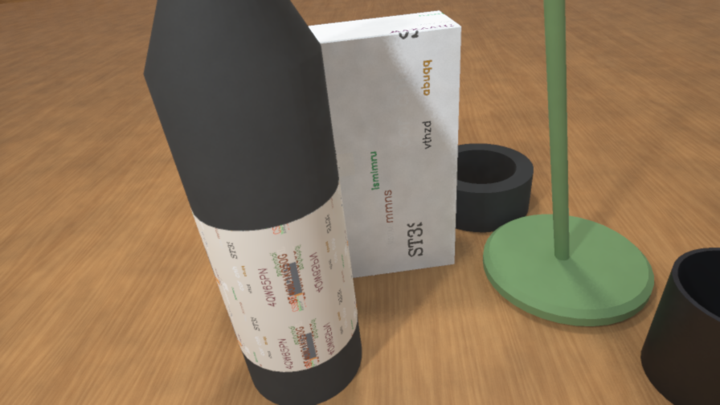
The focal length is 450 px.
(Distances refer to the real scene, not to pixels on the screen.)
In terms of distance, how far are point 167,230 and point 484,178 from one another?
0.375 m

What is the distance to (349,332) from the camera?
31.0cm

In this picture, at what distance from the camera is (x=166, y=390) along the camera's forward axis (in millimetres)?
338

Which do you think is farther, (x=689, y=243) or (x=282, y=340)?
(x=689, y=243)

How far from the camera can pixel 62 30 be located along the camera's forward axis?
5.840 ft

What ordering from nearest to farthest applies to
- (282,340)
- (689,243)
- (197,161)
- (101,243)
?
1. (197,161)
2. (282,340)
3. (689,243)
4. (101,243)

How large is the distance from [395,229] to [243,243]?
0.185 metres

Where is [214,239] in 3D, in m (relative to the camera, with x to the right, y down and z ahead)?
(-0.079, 0.020, 0.245)

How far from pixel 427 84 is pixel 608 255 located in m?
0.222

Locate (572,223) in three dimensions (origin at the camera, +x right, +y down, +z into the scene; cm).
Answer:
(20.4, 2.0, 43.3)

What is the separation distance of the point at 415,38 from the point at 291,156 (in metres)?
0.148

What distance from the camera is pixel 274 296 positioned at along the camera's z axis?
0.258 m

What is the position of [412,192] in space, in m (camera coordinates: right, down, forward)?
(0.044, -0.008, 0.378)

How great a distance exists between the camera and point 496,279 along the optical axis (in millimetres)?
385

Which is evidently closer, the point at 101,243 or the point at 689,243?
the point at 689,243

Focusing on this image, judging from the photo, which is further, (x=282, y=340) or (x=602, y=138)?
(x=602, y=138)

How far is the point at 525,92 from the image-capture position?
777 millimetres

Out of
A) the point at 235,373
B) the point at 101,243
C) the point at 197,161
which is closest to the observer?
the point at 197,161

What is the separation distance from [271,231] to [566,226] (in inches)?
9.99

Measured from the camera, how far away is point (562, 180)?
34.1cm

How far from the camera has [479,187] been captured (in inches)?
17.57

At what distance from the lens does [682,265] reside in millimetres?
296

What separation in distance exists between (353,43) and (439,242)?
19.3cm
